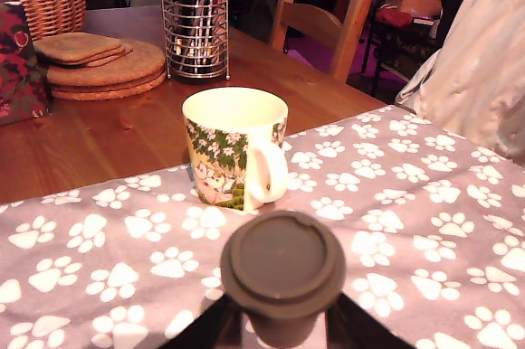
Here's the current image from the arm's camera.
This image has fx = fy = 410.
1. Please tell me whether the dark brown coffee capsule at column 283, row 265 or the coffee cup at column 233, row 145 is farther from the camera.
The coffee cup, by depth.
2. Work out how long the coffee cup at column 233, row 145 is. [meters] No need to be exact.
Around 0.11 meters long.
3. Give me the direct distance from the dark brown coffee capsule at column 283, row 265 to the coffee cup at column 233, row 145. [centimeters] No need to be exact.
It's about 20 centimeters.
